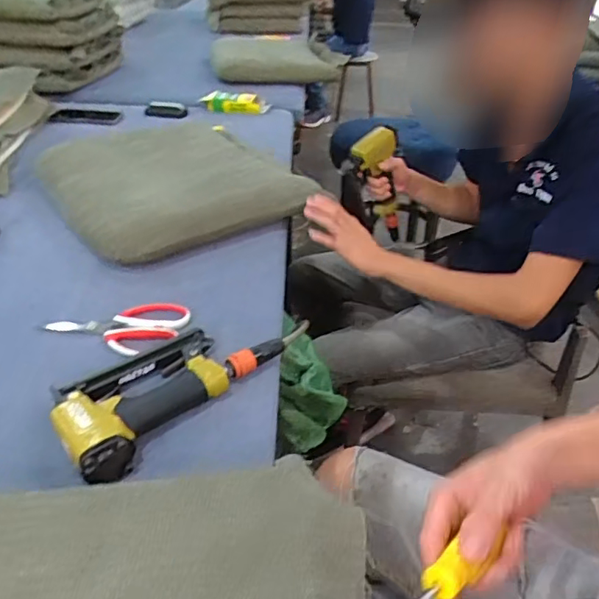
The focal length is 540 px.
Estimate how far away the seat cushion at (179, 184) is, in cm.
96.0
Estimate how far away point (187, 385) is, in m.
0.572
